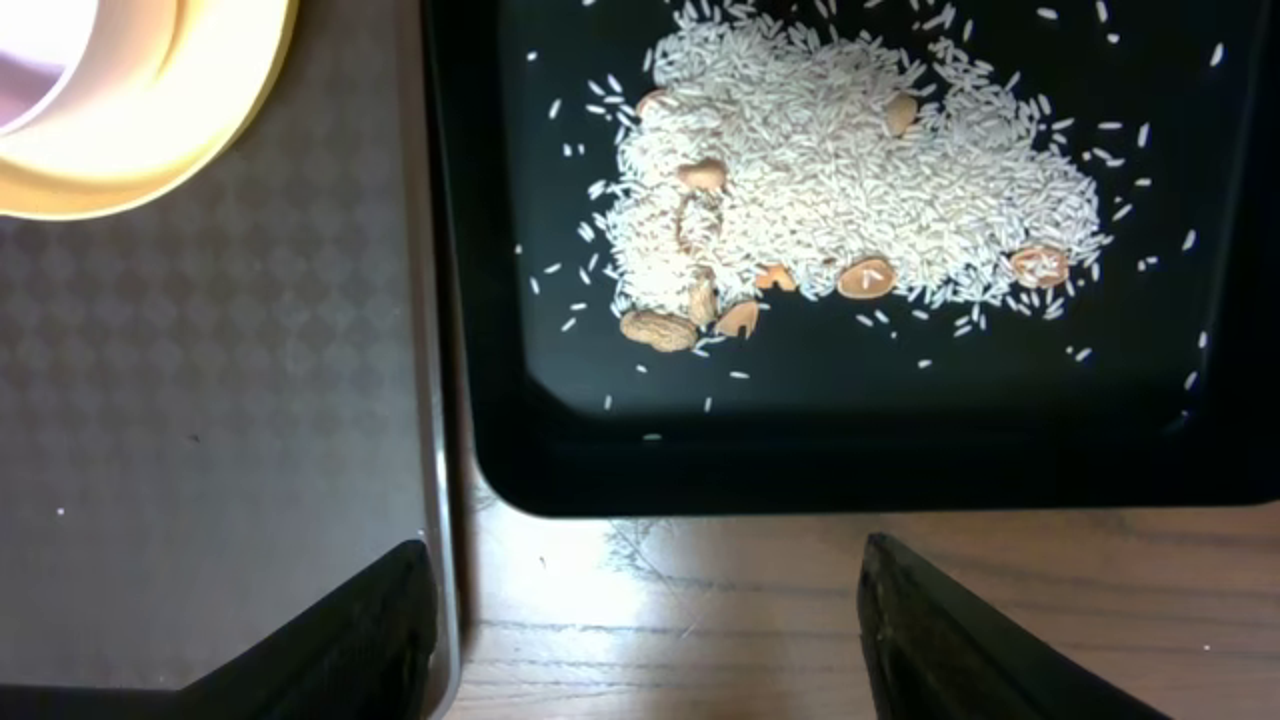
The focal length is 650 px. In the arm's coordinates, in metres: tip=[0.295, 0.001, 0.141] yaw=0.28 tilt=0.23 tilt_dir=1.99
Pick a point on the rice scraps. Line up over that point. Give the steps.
Rice scraps: pixel (841, 181)
Going straight down, the gripper lands at: (649, 371)
Gap right in the picture ≈ 0.064 m
Gap up in the picture ≈ 0.069 m
Picture right, in the arm's axes = (cos(yaw), sin(yaw)) = (cos(0.28), sin(0.28)) = (0.961, 0.276)
Picture up, in the arm's axes = (-sin(yaw), cos(yaw)) = (-0.276, 0.961)
Move = gap right × picture right + gap up × picture up = 0.064 × (0.961, 0.276) + 0.069 × (-0.276, 0.961) = (0.042, 0.084) m
New position = tip + move = (0.295, 0.001) + (0.042, 0.084) = (0.337, 0.085) m
Distance to move = √(0.042² + 0.084²) = 0.094 m
Lined up before the move (within 0.02 m)? 0.094 ≥ 0.02, so no
